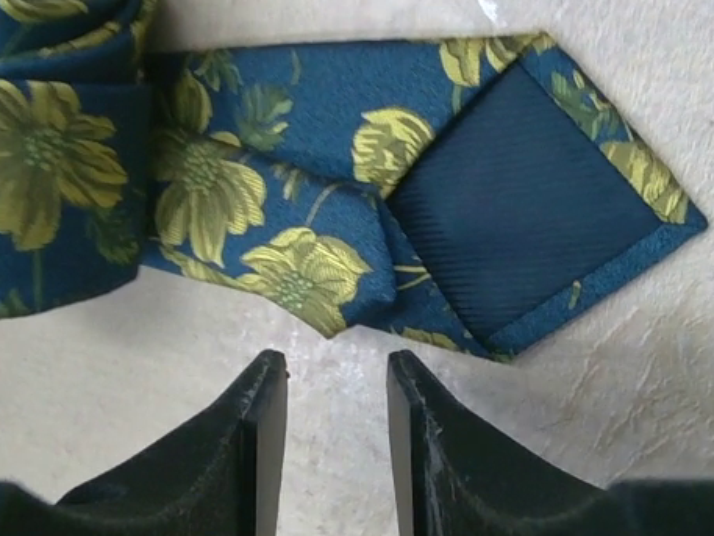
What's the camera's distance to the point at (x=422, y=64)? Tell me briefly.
The point at (x=422, y=64) sits about 14.9 cm away.
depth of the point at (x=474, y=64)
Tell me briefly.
It's about 14.4 cm away.
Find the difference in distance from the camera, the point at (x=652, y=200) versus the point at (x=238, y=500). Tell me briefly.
5.2 cm, approximately.
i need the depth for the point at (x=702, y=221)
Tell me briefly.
Estimated at 13.3 cm.
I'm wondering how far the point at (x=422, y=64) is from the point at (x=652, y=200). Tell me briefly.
Around 5.5 cm, point to point.
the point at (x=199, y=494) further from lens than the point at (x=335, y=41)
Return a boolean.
false
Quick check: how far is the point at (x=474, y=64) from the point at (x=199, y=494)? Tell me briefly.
~10.7 cm
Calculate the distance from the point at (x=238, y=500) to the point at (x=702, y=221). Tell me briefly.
Looks like 10.3 cm.
